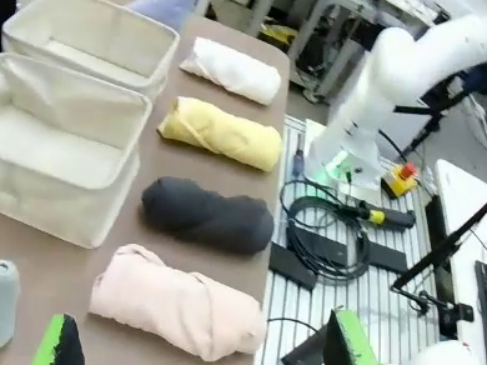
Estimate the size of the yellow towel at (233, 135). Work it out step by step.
True span ≈ 22.0 cm
Edges: (167, 114), (280, 151)
Apparent span = √((280 − 167)² + (151 − 114)²) = 119 px
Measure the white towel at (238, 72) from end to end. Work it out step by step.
True span ≈ 20.7 cm
Edges: (191, 51), (278, 91)
Apparent span = √((278 − 191)² + (91 − 51)²) = 96 px
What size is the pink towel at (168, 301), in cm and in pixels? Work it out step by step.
True span ≈ 23.3 cm
Edges: (104, 274), (261, 341)
Apparent span = √((261 − 104)² + (341 − 274)²) = 171 px
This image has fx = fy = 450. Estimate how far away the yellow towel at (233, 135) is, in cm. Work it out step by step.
Distance from the camera = focal length × true span ÷ apparent span = 450 × 22.0 ÷ 119 = 83.2 cm
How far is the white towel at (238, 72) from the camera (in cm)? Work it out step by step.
Distance from the camera = focal length × true span ÷ apparent span = 450 × 20.7 ÷ 96 = 97.0 cm
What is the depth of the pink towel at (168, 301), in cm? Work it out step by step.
Distance from the camera = focal length × true span ÷ apparent span = 450 × 23.3 ÷ 171 = 61.3 cm
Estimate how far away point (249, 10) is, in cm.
329.3
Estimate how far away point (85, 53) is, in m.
0.91
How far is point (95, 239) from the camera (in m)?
0.65
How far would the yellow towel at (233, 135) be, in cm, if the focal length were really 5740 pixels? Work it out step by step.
Distance from the camera = focal length × true span ÷ apparent span = 5740 × 22.0 ÷ 119 = 1061.2 cm
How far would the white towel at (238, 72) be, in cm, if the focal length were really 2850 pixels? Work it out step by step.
Distance from the camera = focal length × true span ÷ apparent span = 2850 × 20.7 ÷ 96 = 614.5 cm
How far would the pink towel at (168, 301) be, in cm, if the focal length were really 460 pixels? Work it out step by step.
Distance from the camera = focal length × true span ÷ apparent span = 460 × 23.3 ÷ 171 = 62.7 cm
